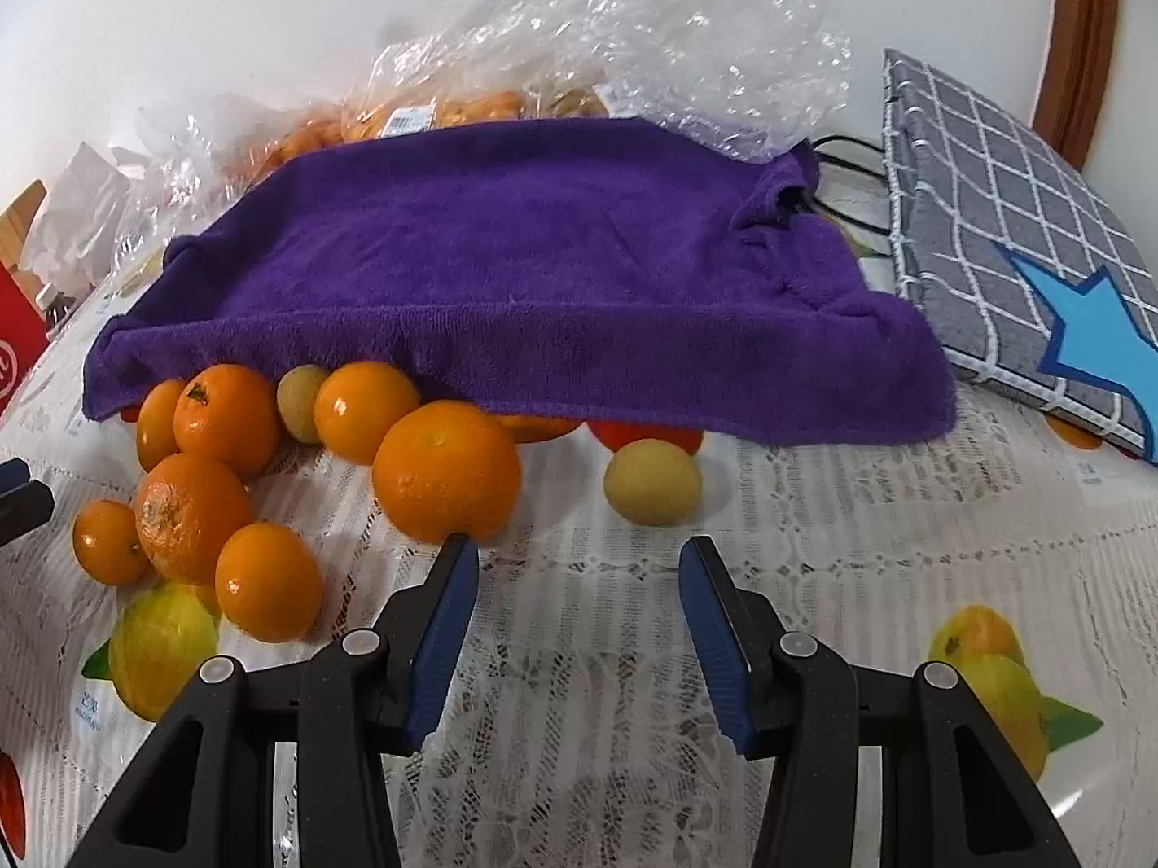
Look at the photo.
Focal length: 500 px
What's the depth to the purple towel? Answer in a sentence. The purple towel has a depth from the camera of 212 millimetres.
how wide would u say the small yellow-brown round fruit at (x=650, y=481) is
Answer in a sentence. From the image, the width of the small yellow-brown round fruit at (x=650, y=481) is estimated at 26 millimetres.
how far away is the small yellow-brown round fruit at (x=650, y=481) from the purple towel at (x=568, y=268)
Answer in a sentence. The straight-line distance between the purple towel at (x=568, y=268) and the small yellow-brown round fruit at (x=650, y=481) is 118 millimetres.
